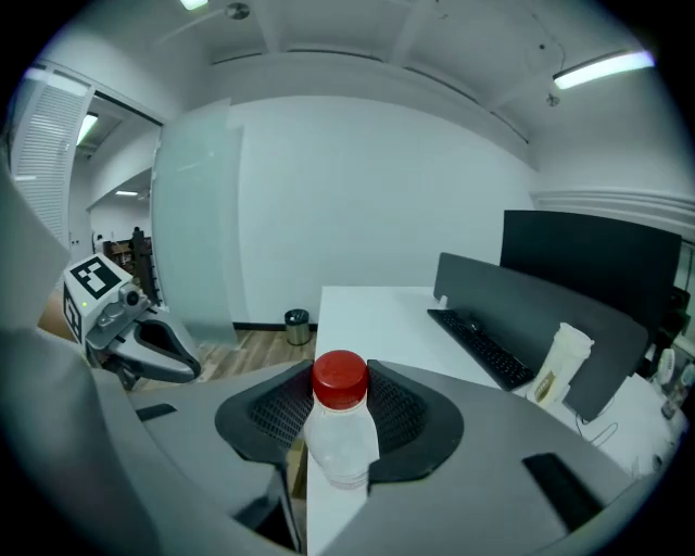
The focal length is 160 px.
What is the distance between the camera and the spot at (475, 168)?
~139 cm

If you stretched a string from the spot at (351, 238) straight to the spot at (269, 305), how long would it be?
~108 cm

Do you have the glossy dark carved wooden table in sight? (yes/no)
no

